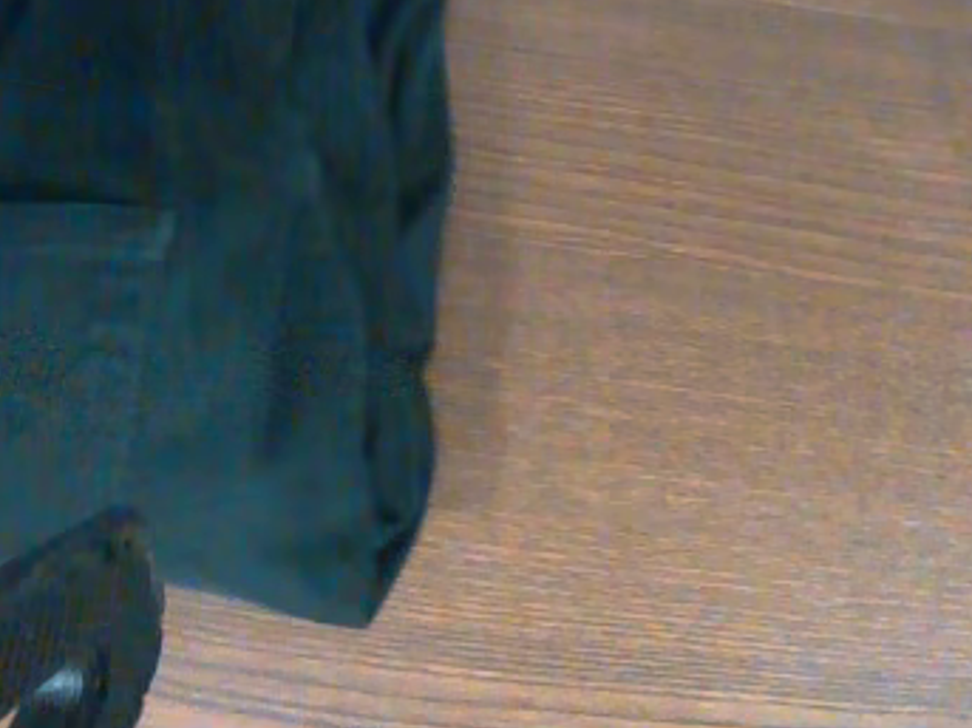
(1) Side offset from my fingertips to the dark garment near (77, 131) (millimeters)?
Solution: left 138 mm
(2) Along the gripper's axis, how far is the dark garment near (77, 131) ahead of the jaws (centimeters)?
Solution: 15.3 cm
